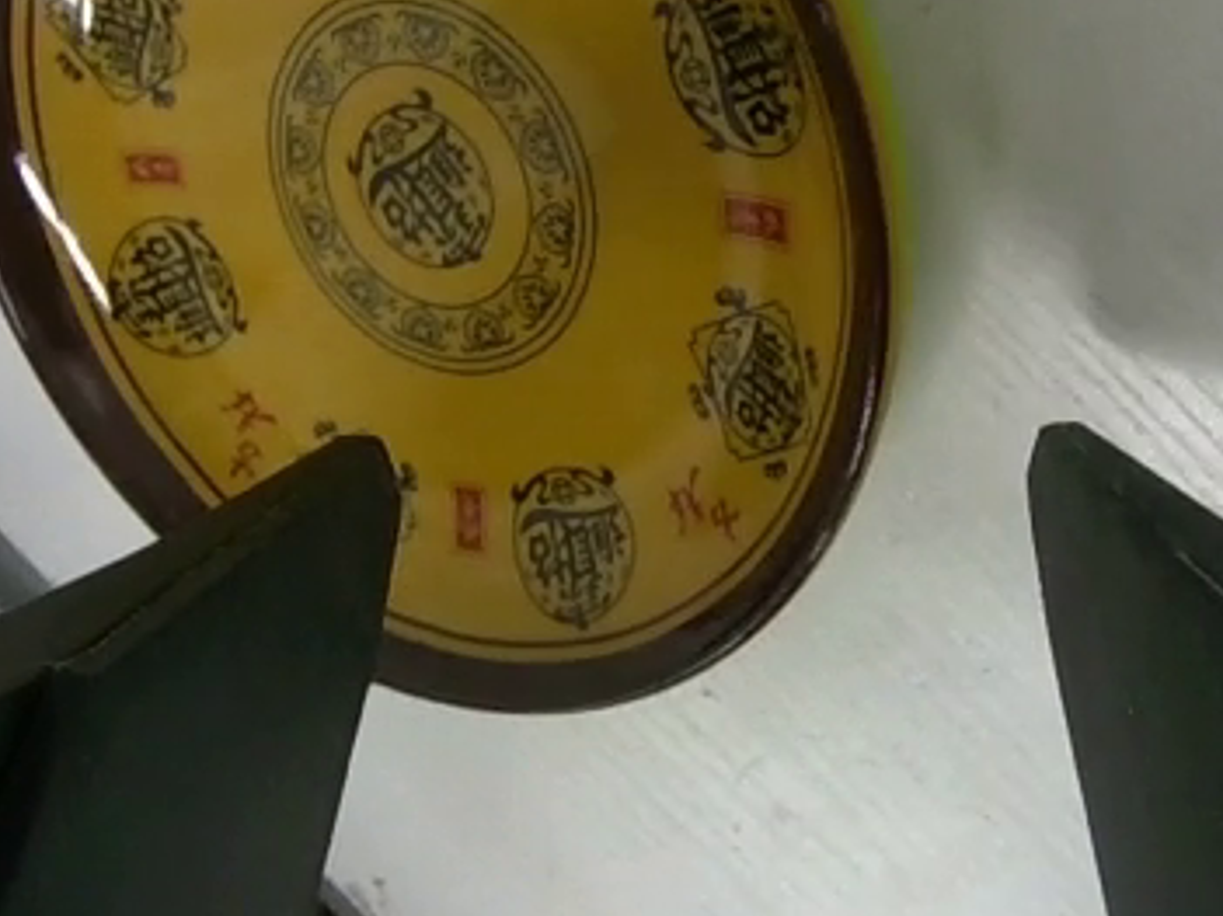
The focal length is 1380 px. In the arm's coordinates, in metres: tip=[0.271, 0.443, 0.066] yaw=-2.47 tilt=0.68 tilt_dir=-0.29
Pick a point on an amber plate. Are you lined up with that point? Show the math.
Amber plate: pixel (391, 60)
Spot straight below the gripper: (788, 387)
Gap right in the image ≈ -0.059 m
Gap up in the image ≈ 0.035 m
Image right, in the arm's axes = (cos(yaw), sin(yaw)) = (cos(-2.47), sin(-2.47)) = (-0.783, -0.622)
Image up, in the arm's axes = (-sin(yaw), cos(yaw)) = (0.622, -0.783)
Move = gap right × image right + gap up × image up = -0.059 × (-0.783, -0.622) + 0.035 × (0.622, -0.783) = (0.068, 0.009) m
Goal = tip + move = (0.271, 0.443) + (0.068, 0.009) = (0.339, 0.452) m
Distance to move = √(0.068² + 0.009²) = 0.069 m
Lined up (within 0.02 m)? 0.069 ≥ 0.02, so no
